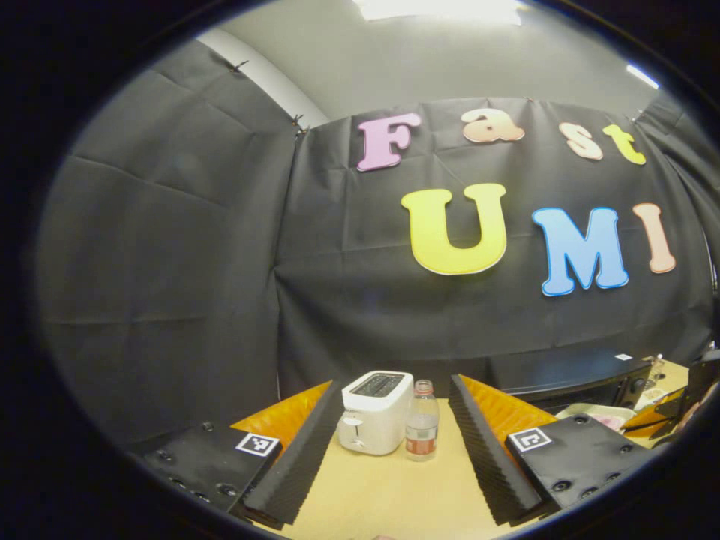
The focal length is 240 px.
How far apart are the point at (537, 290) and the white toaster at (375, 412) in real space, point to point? 59.4 centimetres
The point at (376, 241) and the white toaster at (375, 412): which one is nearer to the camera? The white toaster at (375, 412)
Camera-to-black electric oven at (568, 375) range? 27.5 centimetres
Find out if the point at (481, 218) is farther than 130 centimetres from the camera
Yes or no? No
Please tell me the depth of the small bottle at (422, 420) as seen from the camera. 33.9 centimetres
